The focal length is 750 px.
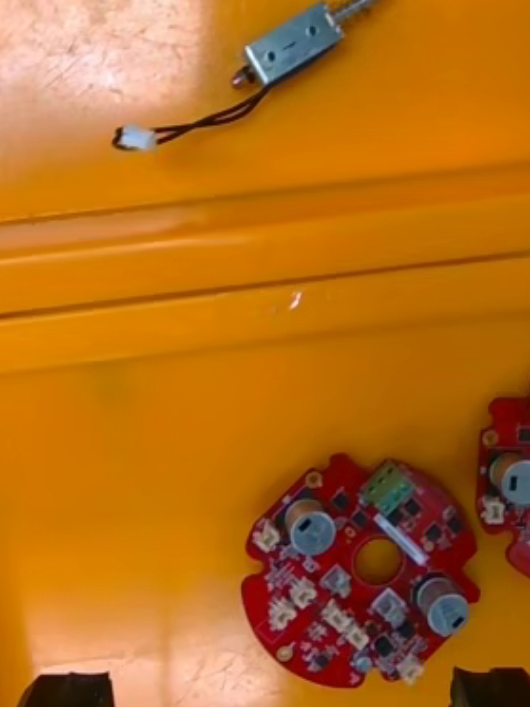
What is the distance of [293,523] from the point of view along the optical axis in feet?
0.859

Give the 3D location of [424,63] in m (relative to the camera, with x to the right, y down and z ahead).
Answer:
(0.053, -0.097, 0.246)

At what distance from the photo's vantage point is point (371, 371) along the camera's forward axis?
0.273 meters

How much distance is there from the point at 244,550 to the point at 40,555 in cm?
7.8

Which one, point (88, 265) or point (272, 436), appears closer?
point (88, 265)

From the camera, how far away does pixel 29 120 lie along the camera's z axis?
9.80 inches

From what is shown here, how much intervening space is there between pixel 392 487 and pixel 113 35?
182mm

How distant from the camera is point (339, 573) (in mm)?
280

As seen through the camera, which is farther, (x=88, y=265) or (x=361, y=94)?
(x=361, y=94)

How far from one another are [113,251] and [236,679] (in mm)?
195

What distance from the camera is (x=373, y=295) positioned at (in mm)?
201

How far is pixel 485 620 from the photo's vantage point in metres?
0.300

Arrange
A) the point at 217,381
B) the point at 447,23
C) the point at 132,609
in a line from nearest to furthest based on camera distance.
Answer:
1. the point at 447,23
2. the point at 217,381
3. the point at 132,609

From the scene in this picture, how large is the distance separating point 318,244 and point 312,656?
170 millimetres

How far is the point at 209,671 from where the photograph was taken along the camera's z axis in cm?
30.5

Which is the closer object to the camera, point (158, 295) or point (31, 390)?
point (158, 295)

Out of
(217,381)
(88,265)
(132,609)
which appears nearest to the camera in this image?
(88,265)

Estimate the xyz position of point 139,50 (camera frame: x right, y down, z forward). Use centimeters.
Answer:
(-4.1, -9.9, 24.4)

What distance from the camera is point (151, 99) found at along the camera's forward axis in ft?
0.813

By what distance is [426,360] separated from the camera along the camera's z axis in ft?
0.893

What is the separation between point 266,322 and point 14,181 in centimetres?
11.2

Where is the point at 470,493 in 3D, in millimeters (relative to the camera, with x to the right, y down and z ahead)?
(79, 54, 287)

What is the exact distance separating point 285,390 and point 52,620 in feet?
0.433
